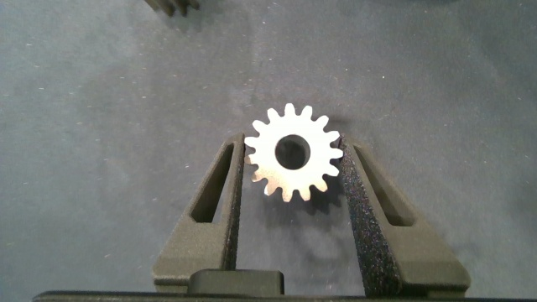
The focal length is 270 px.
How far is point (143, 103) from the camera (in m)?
0.16
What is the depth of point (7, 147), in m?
0.16
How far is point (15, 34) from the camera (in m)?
0.16
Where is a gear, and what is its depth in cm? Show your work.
Position in the image: (294, 133)
Endpoints: (294, 106), (294, 190)
Size in pixels = 190 − 106 = 84 px
Real size ≈ 3.6 cm
Distance from the camera = focal length × real size / size in pixels = 270 × 3.6 / 84 = 11.6 cm
